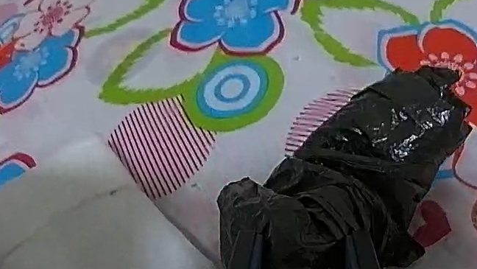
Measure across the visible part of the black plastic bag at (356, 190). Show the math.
Real size ≈ 5.5 cm
Endpoints: (315, 131), (408, 263)
Size in pixels = sqrt((408 - 315)^2 + (263 - 131)^2) = 161 px
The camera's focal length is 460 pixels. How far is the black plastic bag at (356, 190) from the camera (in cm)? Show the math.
Distance from the camera = focal length * real size / size in pixels = 460 * 5.5 / 161 = 15.7 cm
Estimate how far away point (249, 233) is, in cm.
11.8
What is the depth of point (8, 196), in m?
0.16
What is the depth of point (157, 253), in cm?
14.6
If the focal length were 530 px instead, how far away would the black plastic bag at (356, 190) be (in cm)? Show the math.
Distance from the camera = focal length * real size / size in pixels = 530 * 5.5 / 161 = 18.1 cm
